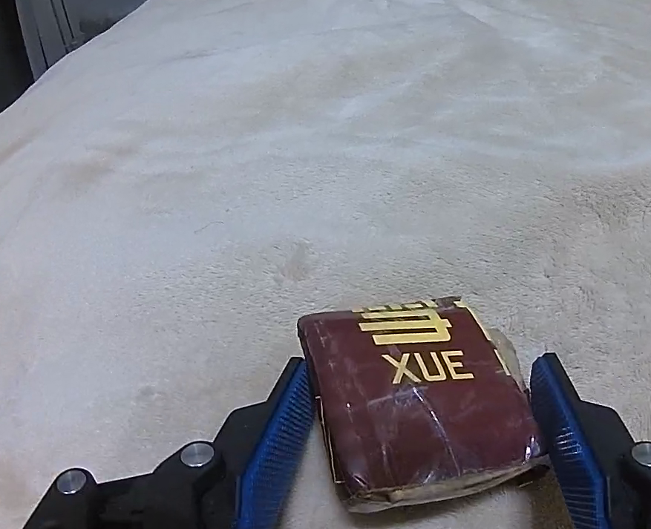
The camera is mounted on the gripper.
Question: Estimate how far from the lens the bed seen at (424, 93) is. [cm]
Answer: I'd say 22.5 cm.

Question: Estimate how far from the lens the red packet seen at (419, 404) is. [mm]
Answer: It's about 95 mm away.

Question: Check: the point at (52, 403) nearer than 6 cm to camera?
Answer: no

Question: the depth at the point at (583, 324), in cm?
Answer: That's 12.5 cm.

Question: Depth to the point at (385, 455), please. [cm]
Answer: I'd say 8.8 cm.

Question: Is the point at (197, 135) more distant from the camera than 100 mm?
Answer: yes

